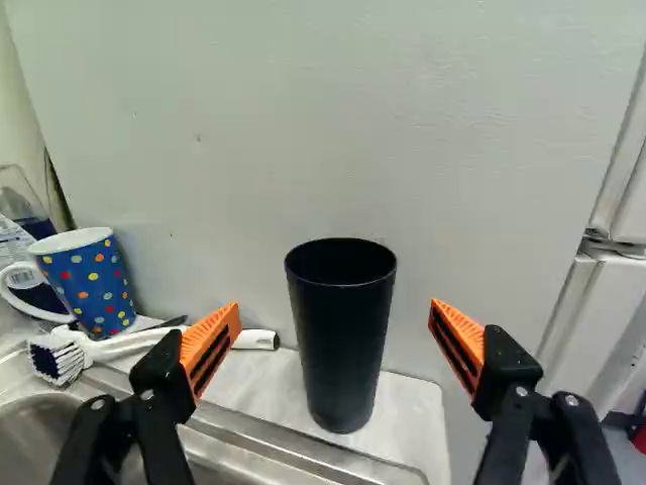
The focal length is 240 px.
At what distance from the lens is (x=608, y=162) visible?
6.50 inches

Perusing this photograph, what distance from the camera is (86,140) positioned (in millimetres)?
297

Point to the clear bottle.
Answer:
(35,216)

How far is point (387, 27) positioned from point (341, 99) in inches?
2.19

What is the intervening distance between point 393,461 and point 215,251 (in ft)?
0.938

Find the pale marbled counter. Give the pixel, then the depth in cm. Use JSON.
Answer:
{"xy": [408, 414], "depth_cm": 24.3}

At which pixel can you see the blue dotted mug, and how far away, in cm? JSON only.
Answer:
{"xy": [88, 286], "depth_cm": 30.2}

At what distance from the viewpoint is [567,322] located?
21.4 cm

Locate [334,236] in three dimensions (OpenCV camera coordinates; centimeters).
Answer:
(0.1, -1.6, 24.5)

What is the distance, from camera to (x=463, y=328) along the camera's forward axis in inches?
5.47

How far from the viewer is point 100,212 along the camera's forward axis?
0.339m

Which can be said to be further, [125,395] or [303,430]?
[125,395]

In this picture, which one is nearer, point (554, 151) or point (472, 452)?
point (554, 151)

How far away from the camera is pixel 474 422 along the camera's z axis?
0.285 m

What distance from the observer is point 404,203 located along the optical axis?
21.4 centimetres

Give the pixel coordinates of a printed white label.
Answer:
(15,245)

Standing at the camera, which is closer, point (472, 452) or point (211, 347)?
point (211, 347)

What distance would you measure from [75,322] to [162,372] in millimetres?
344

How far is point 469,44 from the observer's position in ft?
0.533

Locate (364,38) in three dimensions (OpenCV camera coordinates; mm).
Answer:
(24, -160, 178)

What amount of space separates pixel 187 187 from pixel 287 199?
12.7 centimetres
